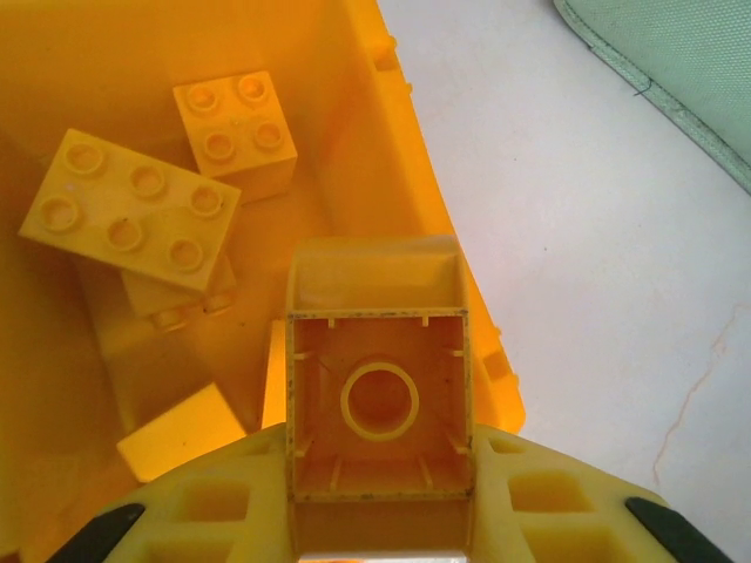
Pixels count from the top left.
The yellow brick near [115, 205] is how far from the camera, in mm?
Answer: 124 millimeters
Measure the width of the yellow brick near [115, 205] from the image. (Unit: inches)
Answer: 1.2 inches
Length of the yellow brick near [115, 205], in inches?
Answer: 1.9 inches
